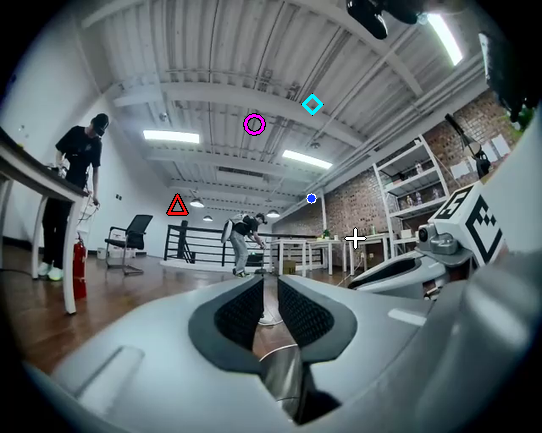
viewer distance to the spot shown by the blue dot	15.9 feet
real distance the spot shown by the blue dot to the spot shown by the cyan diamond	11.2 feet
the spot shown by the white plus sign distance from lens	7.2 feet
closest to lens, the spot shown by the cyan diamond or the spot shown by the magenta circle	the spot shown by the cyan diamond
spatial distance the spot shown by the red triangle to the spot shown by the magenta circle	16.7 feet
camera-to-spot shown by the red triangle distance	17.1 feet
